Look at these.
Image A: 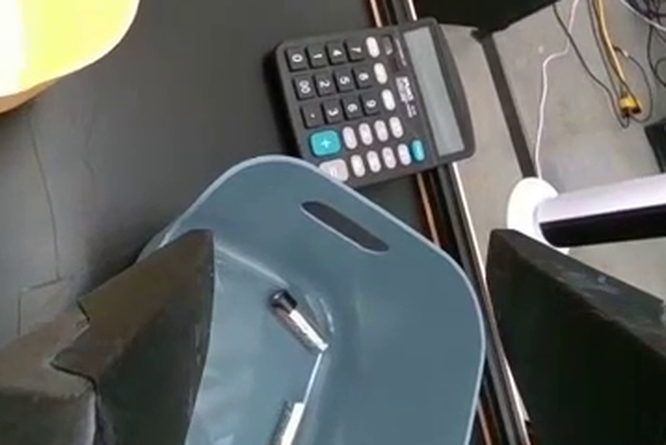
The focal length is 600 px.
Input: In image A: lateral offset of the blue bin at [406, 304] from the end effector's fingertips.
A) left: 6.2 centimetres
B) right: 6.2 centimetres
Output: B) right: 6.2 centimetres
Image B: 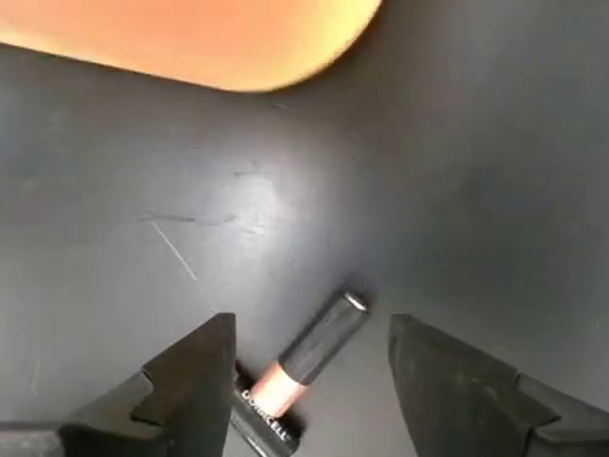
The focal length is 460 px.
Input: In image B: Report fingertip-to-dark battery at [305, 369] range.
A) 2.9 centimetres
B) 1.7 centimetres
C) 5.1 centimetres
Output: C) 5.1 centimetres
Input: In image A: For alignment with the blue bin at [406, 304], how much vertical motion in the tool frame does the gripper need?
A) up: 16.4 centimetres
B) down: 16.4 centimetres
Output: B) down: 16.4 centimetres
